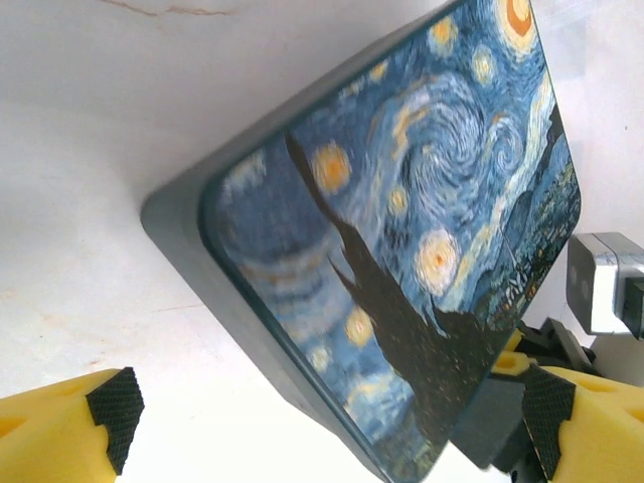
What translation, sideways and vertical only, points the jaws at the box at x=403, y=201? Don't use digits. Answer: Two centimetres right; three centimetres up
What's the forward offset of the box at x=403, y=201 from the fingertips along the tool axis? Don't use digits. Answer: Five centimetres
